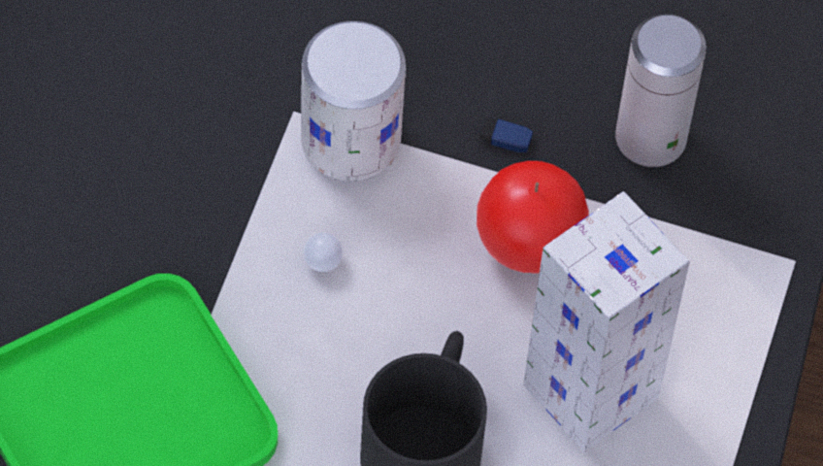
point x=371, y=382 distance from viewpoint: 7.4 feet
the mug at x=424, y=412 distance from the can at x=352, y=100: 0.7 feet
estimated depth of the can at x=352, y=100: 7.7 feet
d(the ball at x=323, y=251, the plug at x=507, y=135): 0.6 feet
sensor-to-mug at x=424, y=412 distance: 7.7 feet
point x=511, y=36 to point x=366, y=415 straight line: 1.3 feet
